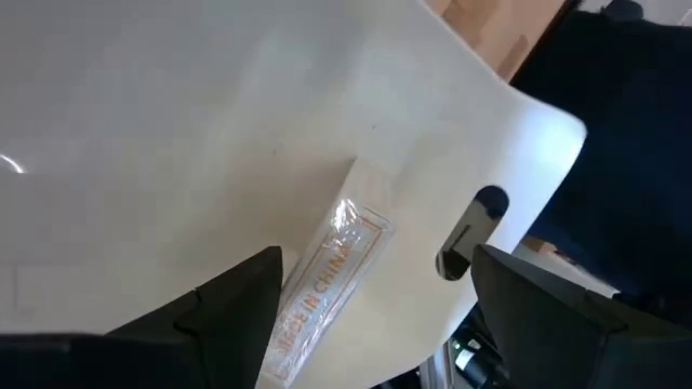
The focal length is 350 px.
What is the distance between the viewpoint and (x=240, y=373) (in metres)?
0.076

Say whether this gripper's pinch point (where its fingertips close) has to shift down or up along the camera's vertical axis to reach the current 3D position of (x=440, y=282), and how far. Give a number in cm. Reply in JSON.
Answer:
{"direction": "down", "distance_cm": 2.2}

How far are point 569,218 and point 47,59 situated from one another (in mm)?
665

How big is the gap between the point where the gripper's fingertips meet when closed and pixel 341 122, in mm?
76

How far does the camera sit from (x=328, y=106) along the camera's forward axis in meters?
0.157

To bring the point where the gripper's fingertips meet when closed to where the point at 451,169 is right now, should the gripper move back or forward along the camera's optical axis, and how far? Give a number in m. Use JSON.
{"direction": "forward", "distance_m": 0.056}

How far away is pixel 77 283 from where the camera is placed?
13.5 centimetres

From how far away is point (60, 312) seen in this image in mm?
137

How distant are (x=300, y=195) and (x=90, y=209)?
0.082 m

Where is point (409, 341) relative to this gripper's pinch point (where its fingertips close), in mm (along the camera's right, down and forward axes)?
(20, 52, 62)

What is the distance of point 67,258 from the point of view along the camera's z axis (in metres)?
0.128

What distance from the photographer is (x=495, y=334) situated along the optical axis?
0.093 meters

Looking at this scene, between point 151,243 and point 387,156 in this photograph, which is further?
point 387,156

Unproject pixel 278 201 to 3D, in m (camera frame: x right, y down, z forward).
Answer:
(-0.033, 0.002, 0.166)

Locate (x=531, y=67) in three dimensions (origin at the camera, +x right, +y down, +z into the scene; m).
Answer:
(0.128, -0.092, 0.244)

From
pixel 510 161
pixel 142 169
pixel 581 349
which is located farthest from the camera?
pixel 510 161

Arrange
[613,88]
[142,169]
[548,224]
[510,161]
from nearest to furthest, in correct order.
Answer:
[142,169], [510,161], [613,88], [548,224]

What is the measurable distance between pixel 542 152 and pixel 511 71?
118 mm

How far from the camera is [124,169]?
0.123 meters

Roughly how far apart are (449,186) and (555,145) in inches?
1.85

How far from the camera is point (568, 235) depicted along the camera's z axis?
23.37 inches

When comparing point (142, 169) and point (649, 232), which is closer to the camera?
point (142, 169)

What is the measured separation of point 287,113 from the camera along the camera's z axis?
0.149m

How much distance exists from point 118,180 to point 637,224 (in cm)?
61.0

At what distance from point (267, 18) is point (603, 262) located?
63.2 centimetres

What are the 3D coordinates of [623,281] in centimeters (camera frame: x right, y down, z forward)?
(42.1, 12.8, 53.1)

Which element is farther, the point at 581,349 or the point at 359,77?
the point at 359,77
